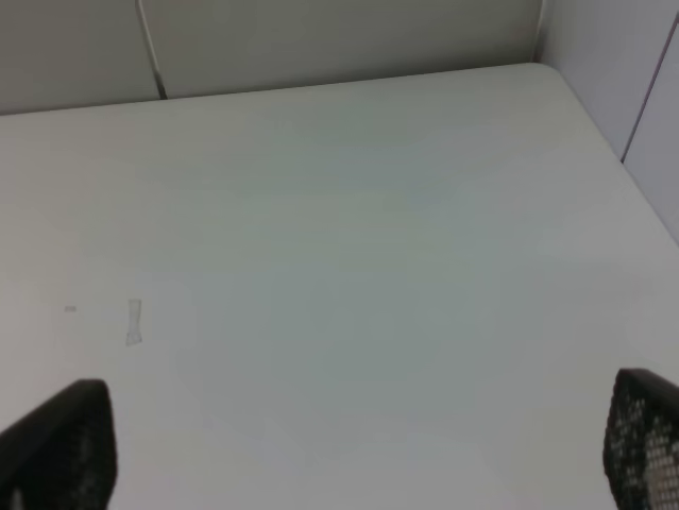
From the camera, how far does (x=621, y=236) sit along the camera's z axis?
523mm

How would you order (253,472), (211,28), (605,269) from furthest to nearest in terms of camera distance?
(211,28) → (605,269) → (253,472)

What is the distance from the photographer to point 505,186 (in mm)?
568

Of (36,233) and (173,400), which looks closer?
(173,400)

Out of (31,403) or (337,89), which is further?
(337,89)

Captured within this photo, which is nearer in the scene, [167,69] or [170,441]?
[170,441]

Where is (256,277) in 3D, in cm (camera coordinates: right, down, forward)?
(-6.3, 1.7, 49.2)

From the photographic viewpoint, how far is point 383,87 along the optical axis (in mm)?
687

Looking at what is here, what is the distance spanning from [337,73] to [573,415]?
1.498ft

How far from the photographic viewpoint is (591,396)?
0.42 metres

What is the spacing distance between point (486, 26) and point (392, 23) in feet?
0.35

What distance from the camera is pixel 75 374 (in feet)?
1.43

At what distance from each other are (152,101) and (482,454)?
49.2cm

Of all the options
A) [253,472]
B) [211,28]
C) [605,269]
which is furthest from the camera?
[211,28]

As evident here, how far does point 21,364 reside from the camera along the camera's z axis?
1.449 feet

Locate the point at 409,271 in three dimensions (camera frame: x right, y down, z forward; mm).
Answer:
(54, 13, 497)

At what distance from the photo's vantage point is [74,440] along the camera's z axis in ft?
0.33

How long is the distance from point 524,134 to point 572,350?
0.25 metres

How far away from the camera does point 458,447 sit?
39.8cm

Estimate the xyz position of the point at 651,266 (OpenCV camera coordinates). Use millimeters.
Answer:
(240, 9, 501)

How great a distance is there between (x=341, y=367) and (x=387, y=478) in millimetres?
82

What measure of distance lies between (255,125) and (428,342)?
304 mm

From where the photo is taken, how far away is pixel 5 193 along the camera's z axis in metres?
0.57
